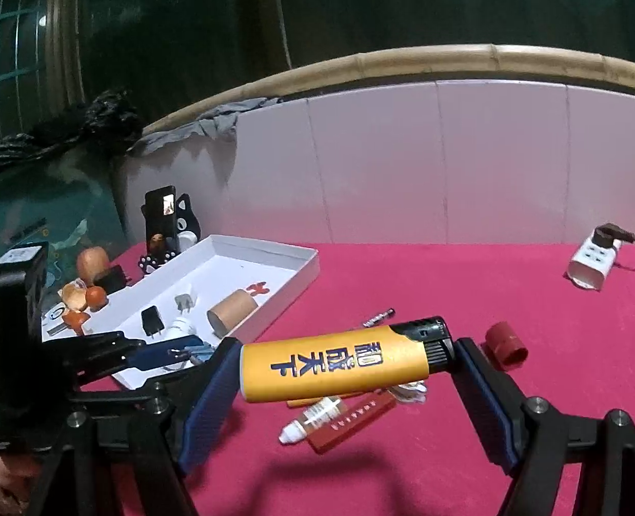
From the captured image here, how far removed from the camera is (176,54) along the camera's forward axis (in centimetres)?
59.5

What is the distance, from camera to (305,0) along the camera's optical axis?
0.47 meters

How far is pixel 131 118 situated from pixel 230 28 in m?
0.31

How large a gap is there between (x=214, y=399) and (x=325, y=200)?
1.504 ft

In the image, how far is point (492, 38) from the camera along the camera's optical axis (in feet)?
1.40

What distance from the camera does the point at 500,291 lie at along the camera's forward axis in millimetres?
337

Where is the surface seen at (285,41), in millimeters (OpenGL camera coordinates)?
(-73, 425, -512)

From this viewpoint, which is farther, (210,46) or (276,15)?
(210,46)

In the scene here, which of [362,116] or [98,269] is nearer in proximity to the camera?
[362,116]

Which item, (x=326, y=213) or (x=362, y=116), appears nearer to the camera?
(x=362, y=116)

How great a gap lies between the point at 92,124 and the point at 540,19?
0.95m

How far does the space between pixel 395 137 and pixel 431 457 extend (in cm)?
40.2

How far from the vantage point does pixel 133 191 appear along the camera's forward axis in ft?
2.32

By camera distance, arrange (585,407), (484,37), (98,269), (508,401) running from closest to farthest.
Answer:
(508,401) → (585,407) → (484,37) → (98,269)

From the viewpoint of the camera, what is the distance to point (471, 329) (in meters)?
0.30

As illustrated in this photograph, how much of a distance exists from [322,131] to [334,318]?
285 millimetres

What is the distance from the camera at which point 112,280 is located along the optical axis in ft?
1.73

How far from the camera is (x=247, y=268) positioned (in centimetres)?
52.3

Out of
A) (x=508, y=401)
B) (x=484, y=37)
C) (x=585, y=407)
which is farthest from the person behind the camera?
(x=484, y=37)

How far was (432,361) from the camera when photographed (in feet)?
0.33

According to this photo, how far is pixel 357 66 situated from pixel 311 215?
26.3 centimetres

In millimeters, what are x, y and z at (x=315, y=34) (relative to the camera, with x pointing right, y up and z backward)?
(-14, 440, -507)

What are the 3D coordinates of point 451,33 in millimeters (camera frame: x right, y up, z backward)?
(249, 440, -457)
